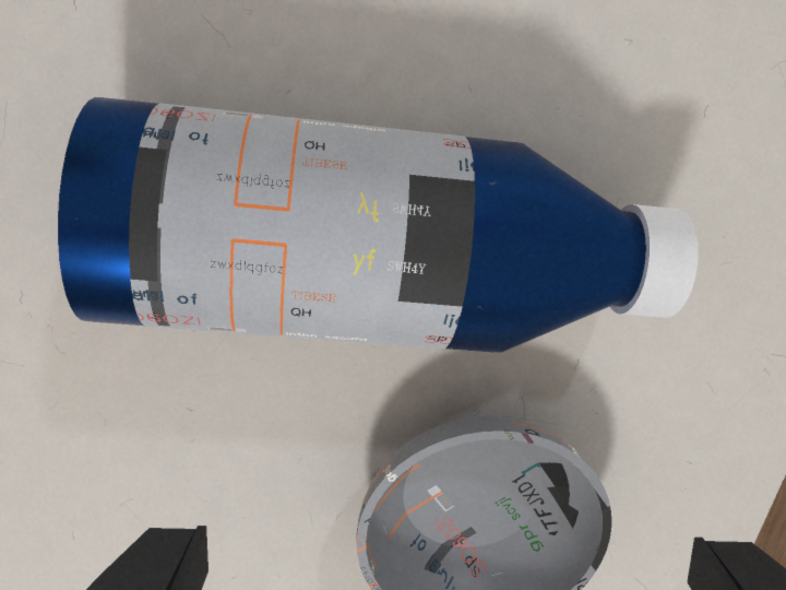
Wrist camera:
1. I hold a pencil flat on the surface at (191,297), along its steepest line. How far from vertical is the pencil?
69°
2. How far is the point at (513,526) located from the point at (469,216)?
0.14 m
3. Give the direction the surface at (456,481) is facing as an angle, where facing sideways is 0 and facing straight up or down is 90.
90°
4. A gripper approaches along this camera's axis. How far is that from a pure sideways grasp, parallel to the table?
66°
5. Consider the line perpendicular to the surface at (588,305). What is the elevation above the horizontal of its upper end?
53°
